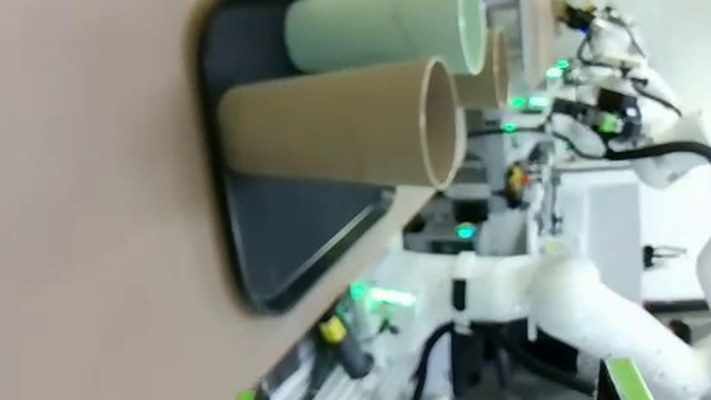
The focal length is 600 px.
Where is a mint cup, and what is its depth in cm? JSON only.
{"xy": [377, 28], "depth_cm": 47.2}
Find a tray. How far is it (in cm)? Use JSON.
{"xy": [295, 253], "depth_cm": 52.5}
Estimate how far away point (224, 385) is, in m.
0.418
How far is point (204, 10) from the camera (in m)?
0.409
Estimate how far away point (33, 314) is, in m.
0.268
